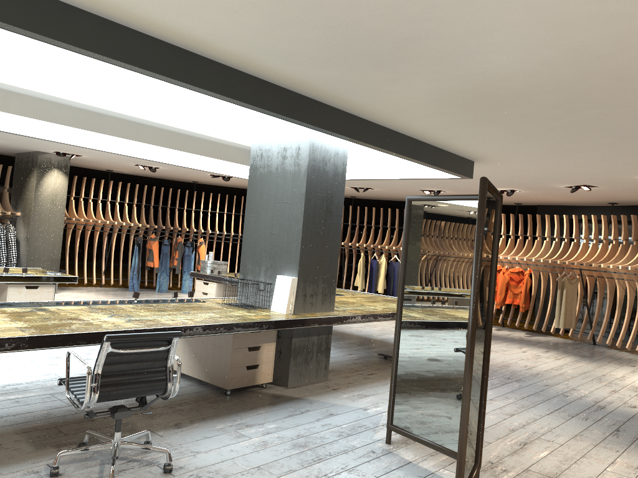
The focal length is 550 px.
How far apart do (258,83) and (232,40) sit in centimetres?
81

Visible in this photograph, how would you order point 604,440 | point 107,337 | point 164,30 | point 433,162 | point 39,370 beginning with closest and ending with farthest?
point 107,337 → point 164,30 → point 604,440 → point 39,370 → point 433,162

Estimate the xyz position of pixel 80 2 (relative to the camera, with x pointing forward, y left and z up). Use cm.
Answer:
(331, 143, 136)

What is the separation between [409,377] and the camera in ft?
13.4

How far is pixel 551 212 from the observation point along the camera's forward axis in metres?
12.2

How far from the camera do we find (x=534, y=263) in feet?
38.6

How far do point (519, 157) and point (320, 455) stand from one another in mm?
4701

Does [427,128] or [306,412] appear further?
[427,128]

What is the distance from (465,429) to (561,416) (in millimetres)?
3059

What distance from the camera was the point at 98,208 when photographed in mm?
12919

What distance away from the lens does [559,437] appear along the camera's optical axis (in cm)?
470

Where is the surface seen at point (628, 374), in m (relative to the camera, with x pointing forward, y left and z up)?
(7.89, -4.42, -2.07)

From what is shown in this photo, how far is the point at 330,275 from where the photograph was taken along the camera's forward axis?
595 cm

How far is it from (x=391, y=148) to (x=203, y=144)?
2.90 meters

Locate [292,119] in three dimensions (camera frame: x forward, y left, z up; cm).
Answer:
(488, 23, 97)

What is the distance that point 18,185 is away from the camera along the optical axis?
36.7 feet

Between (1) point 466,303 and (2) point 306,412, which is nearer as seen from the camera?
(1) point 466,303

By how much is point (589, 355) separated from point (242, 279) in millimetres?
6569

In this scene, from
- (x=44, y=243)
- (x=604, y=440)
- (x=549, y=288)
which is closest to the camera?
(x=604, y=440)

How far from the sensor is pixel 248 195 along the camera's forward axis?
6149 millimetres

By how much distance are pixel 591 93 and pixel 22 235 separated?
1044 centimetres

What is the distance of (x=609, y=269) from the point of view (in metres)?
10.1

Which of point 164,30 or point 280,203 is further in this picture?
point 280,203
